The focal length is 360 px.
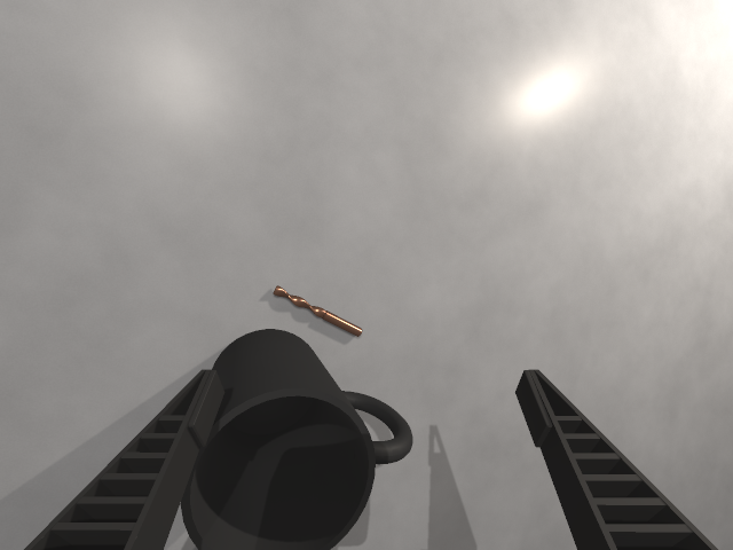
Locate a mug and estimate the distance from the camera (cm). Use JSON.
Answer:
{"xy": [284, 452], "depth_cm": 21.8}

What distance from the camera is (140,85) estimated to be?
0.683ft

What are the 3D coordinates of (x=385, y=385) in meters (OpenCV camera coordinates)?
(0.014, 0.082, 0.270)

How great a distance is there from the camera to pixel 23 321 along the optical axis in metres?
0.198

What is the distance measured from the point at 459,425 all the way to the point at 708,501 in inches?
13.98

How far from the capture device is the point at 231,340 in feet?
0.765

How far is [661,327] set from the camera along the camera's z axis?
0.365m

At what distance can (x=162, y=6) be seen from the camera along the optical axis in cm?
20.9

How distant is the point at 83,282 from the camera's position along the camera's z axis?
20.5 centimetres

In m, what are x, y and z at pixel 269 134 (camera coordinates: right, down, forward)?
(-0.062, -0.090, 0.233)

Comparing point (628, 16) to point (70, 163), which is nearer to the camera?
point (70, 163)

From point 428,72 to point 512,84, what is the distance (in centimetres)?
7.5

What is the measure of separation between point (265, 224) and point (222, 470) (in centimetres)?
14.1

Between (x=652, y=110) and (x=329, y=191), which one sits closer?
(x=329, y=191)

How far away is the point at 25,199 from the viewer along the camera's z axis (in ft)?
0.639

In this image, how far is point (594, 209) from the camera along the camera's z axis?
32.6 cm

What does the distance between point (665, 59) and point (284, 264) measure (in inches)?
15.85

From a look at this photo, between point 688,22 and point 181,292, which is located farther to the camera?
point 688,22
